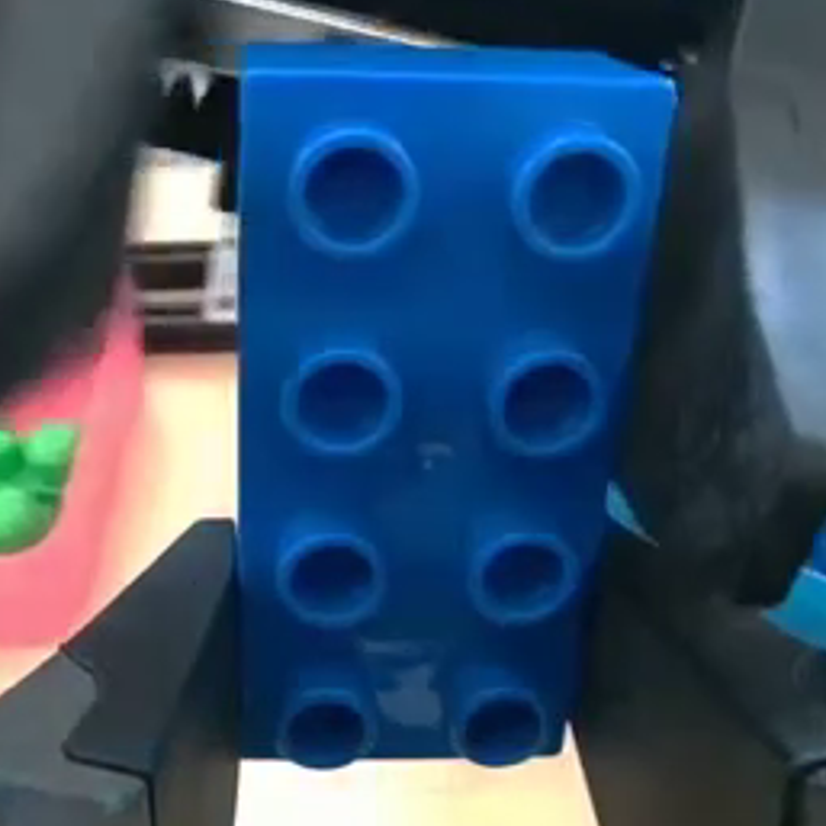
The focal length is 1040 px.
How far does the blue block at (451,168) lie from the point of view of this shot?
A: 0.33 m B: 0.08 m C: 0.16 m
B: 0.08 m
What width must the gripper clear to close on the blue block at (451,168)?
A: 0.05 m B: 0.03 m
B: 0.03 m
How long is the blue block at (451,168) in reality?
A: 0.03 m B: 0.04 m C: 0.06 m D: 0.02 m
C: 0.06 m
